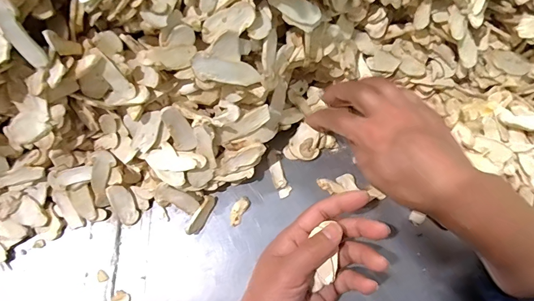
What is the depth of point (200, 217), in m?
0.36
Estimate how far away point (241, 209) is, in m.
0.37
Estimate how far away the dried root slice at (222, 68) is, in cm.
29.8
